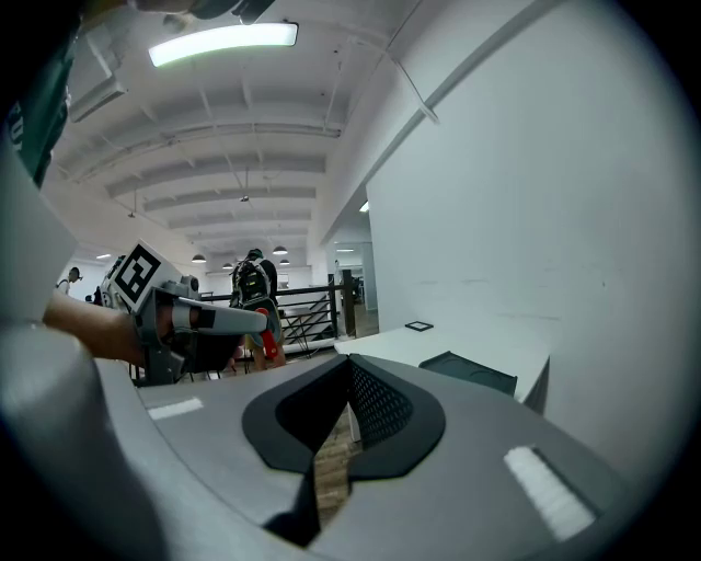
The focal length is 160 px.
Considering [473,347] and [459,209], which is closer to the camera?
[473,347]

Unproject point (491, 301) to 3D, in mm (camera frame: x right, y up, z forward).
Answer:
(616, -116, 599)

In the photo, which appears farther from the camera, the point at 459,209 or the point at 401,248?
the point at 401,248

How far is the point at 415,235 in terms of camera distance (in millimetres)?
1045

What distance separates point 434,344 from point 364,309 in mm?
3898

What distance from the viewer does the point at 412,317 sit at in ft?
3.71

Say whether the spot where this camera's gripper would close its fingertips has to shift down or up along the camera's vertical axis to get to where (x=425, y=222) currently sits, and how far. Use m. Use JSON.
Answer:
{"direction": "up", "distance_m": 0.378}

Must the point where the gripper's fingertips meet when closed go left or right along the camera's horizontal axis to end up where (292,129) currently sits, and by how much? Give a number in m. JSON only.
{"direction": "left", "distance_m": 0.842}

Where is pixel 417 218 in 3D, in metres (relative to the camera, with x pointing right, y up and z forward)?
(0.432, 0.373, 1.007)

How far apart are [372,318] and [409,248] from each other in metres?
2.85

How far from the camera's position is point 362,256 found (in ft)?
14.54

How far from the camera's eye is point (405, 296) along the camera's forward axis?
1.19 metres

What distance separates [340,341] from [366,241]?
288.5 centimetres

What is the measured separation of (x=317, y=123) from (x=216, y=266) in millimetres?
5081

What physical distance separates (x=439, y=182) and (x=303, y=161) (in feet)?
10.40

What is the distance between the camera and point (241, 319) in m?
0.16

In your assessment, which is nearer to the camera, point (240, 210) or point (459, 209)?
point (459, 209)

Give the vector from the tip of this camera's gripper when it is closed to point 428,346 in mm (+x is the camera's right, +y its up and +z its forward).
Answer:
(364, -276, 584)

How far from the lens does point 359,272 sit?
4.70m

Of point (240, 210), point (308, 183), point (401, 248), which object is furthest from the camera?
point (240, 210)

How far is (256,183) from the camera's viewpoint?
3214 millimetres

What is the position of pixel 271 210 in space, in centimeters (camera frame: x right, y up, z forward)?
(-240.1, 193.2, 447.3)

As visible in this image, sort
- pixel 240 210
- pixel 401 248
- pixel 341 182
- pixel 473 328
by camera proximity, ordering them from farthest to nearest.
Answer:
pixel 240 210 → pixel 341 182 → pixel 401 248 → pixel 473 328

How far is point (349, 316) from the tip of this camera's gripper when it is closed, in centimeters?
256.1

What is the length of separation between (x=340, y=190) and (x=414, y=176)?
5.118 feet

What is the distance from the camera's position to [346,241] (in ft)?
14.44

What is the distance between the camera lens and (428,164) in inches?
33.23
